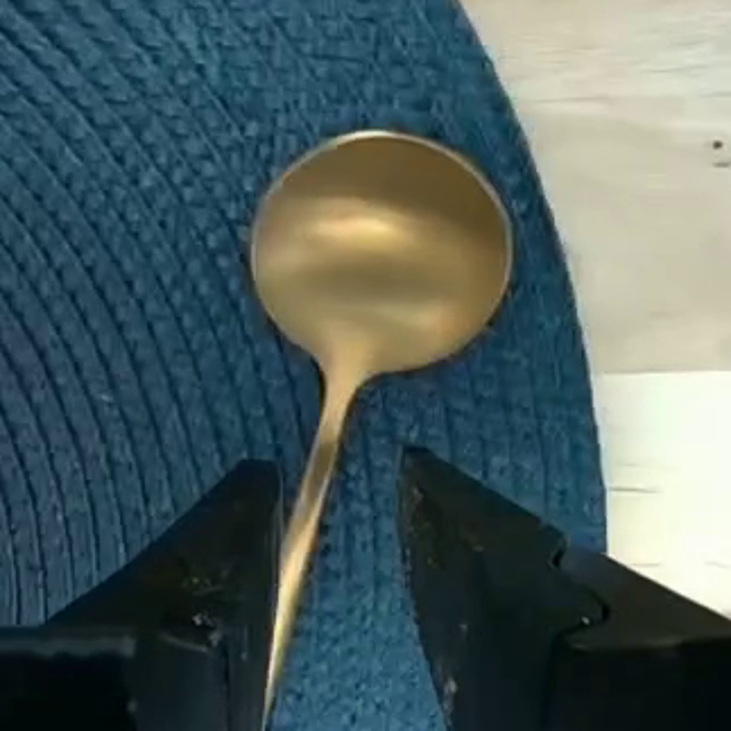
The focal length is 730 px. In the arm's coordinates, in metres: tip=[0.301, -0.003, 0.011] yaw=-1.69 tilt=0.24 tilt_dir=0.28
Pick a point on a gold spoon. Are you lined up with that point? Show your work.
Gold spoon: pixel (363, 297)
Where the gripper would land: (349, 438)
Offset right in the image ~ 0.002 m
Offset up in the image ~ 0.024 m
Image right, in the arm's axes = (cos(yaw), sin(yaw)) = (cos(-1.69), sin(-1.69)) = (-0.119, -0.993)
Image up, in the arm's axes = (-sin(yaw), cos(yaw)) = (0.993, -0.119)
Move = offset right * image right + offset up * image up = 0.002 * (-0.119, -0.993) + 0.024 * (0.993, -0.119) = (0.024, -0.005) m
New position = tip + move = (0.301, -0.003) + (0.024, -0.005) = (0.325, -0.008) m
Length of the move = sqrt(0.024**2 + (-0.005)**2) = 0.025 m
Lined up (within 0.02 m)? 0.025 >= 0.02, so no
